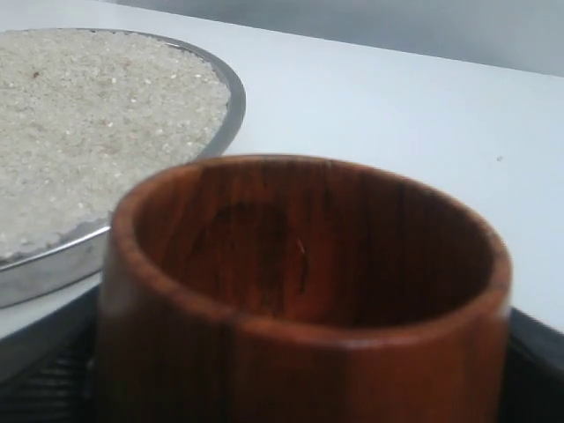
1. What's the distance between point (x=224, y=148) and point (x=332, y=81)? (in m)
0.172 m
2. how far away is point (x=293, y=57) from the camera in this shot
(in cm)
37.1 cm
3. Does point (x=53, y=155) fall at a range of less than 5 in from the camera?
no
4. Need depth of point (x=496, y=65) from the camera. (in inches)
15.2 in
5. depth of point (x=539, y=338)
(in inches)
3.0 in
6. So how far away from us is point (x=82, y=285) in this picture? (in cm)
16.7 cm
